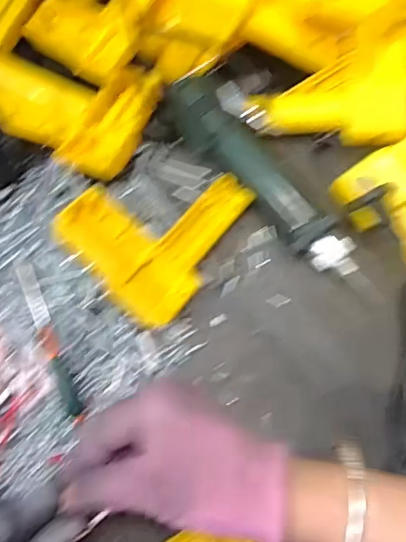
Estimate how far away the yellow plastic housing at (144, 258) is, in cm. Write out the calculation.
Opposite edges: (229, 176), (114, 303)
True span parallel to the image plane ~ 14.0 cm
Apparent span = sqrt((229 - 114)**2 + (303 - 176)**2) = 171 px
Focal length ~ 490 px
Depth = focal length * true span / apparent span = 490 * 14.0 / 171 = 40.1 cm
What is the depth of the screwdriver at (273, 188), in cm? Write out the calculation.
Opposite edges: (173, 83), (345, 277)
True span parallel to the image plane ~ 22.4 cm
Apparent span = sqrt((345 - 173)**2 + (277 - 83)**2) = 259 px
Depth = focal length * true span / apparent span = 490 * 22.4 / 259 = 42.4 cm
